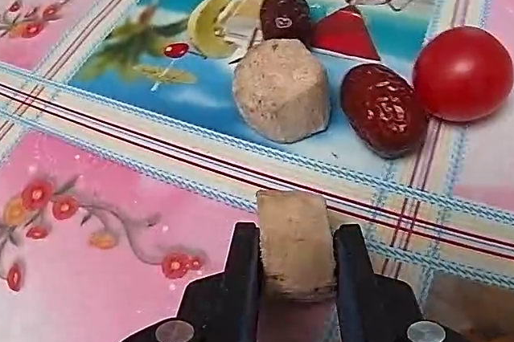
Does the red date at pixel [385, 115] lie within pixel columns 0 to width / 2?
Answer:
no
Would a gripper entering from the right border of the photo reach the red date sooner than one entering from the left border?
Answer:
yes
